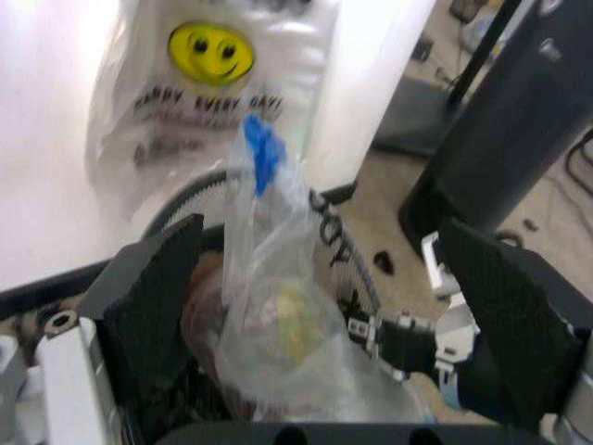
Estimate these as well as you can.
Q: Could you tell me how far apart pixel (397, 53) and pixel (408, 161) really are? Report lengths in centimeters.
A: 57.3
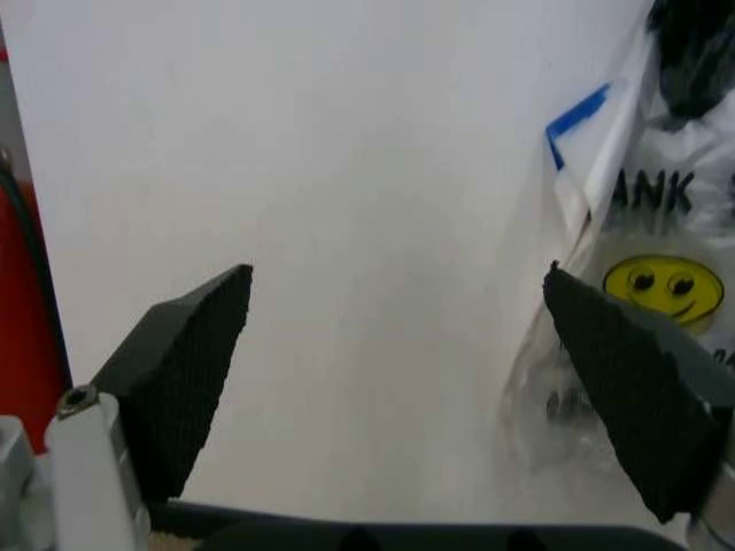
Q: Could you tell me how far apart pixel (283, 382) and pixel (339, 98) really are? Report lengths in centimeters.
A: 29.9
